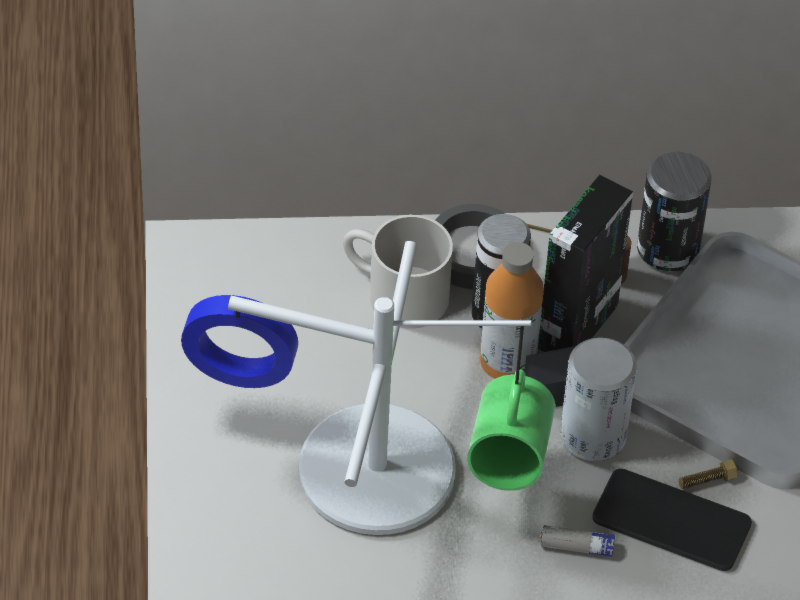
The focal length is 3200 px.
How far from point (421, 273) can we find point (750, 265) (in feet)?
1.129

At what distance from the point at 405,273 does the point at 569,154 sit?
67.8 centimetres

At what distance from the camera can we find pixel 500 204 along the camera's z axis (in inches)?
148.92

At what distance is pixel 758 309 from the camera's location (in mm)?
3299

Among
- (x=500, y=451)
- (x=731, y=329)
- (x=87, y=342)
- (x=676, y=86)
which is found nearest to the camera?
(x=500, y=451)

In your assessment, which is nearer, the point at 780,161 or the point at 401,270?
the point at 401,270

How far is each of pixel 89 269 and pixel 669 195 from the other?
125.2cm

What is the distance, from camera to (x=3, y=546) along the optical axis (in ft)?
13.105

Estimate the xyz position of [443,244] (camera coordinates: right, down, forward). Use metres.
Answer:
(0.044, -0.057, 3.262)

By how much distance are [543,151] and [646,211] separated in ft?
1.470

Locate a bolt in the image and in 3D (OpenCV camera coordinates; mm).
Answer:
(710, 475), at (306, 173, 3150)

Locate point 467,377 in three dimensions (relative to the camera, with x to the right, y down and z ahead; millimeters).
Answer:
(68, 78, 3234)

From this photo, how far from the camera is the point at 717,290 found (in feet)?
10.869

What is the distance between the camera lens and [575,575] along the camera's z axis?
3.086 metres

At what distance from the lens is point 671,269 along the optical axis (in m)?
3.323

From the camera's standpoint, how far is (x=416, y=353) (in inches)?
128.02

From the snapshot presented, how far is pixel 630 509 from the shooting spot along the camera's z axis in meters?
3.127

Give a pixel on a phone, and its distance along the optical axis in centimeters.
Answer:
[672,519], 312.1 centimeters

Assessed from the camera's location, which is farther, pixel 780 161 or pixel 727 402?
pixel 780 161
